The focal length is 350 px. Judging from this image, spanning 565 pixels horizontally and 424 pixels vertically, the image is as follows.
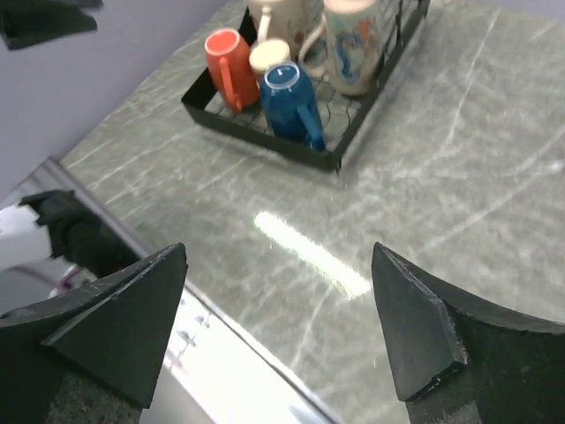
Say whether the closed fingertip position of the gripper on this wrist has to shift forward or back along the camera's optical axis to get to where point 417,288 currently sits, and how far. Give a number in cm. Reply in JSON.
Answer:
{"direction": "back", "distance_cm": 5.4}

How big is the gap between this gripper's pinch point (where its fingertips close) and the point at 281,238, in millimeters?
362

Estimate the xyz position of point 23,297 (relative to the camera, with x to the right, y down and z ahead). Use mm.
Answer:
(-436, 142, 563)

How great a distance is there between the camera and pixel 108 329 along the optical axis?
89mm

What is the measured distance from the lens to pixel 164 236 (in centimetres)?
55.6

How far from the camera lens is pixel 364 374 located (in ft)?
1.346

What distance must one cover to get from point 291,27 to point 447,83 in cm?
27.2

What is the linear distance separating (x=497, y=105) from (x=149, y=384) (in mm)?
597

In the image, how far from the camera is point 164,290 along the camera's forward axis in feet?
0.413

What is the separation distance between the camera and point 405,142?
1.756 feet

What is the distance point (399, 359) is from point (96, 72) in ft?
2.513

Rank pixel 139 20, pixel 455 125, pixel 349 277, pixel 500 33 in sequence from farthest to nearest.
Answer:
pixel 139 20, pixel 500 33, pixel 455 125, pixel 349 277

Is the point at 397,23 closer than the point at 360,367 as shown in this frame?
No

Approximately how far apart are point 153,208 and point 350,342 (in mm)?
382

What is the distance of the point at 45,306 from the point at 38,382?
23 mm

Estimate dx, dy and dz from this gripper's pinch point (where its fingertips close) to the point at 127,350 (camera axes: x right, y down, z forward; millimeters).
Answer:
(-41, 21, -51)

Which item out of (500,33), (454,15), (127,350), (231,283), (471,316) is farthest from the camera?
(454,15)

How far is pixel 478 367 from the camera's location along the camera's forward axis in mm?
64

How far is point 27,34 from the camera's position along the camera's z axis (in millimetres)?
323

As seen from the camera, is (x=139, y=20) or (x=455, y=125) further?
(x=139, y=20)

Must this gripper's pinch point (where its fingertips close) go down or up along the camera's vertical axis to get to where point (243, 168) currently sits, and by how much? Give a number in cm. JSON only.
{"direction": "up", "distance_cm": 8.9}

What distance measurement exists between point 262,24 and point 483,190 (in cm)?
41.1

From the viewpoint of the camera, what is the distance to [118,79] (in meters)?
0.711

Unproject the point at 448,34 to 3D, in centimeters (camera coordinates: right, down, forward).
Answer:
(28.4, -31.3, 61.3)

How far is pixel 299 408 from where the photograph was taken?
0.408 metres

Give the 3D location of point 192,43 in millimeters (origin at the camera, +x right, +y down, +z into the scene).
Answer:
(-215, -367, 760)

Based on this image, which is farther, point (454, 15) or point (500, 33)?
point (454, 15)
